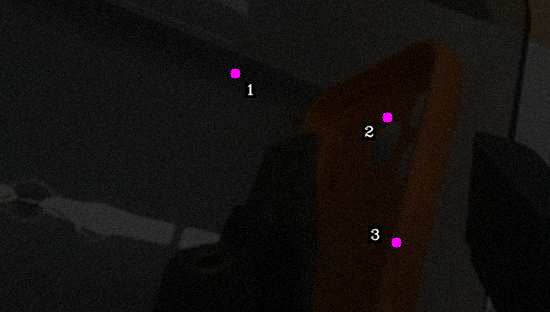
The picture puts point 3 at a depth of 0.119 metres.
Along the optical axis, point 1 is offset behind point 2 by 0.049 metres.
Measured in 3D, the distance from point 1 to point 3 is 0.116 metres.
